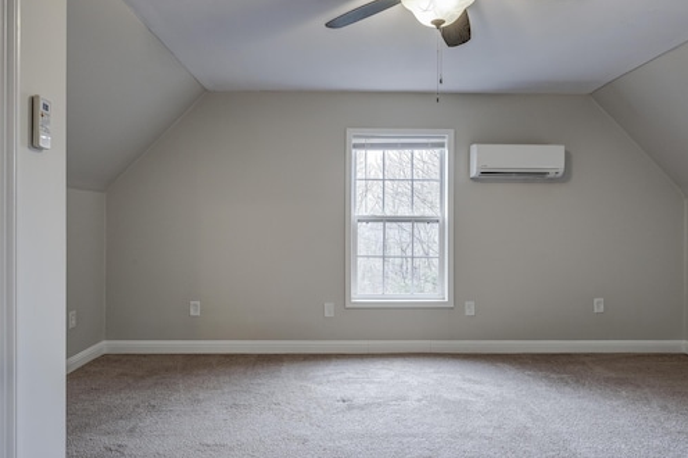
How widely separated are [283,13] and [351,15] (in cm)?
60

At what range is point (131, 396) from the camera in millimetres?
2916

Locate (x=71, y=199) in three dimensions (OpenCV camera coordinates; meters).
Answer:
(-2.09, -0.23, 3.39)

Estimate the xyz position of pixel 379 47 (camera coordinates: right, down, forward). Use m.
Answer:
(0.24, -1.22, 2.96)

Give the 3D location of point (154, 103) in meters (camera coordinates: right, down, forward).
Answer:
(-1.46, -0.97, 3.42)

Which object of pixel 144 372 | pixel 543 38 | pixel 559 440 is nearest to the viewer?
pixel 559 440

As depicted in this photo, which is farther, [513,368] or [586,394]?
[513,368]

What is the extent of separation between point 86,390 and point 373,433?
6.64 feet

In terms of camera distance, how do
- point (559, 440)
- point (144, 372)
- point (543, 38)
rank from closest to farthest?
1. point (559, 440)
2. point (543, 38)
3. point (144, 372)

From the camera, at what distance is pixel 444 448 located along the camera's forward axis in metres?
2.23

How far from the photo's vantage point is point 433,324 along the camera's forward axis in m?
3.91

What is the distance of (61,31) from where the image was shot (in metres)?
1.19

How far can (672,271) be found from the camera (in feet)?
12.8

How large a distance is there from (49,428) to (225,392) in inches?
77.2

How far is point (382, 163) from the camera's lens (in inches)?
158

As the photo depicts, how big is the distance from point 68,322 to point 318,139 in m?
2.47

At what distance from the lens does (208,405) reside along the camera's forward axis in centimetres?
276

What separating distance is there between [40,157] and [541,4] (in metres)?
2.45

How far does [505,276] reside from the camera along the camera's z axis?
12.9ft

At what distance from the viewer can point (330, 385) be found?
3120 millimetres

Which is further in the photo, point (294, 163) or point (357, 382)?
point (294, 163)

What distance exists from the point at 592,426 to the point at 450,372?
1.08 m
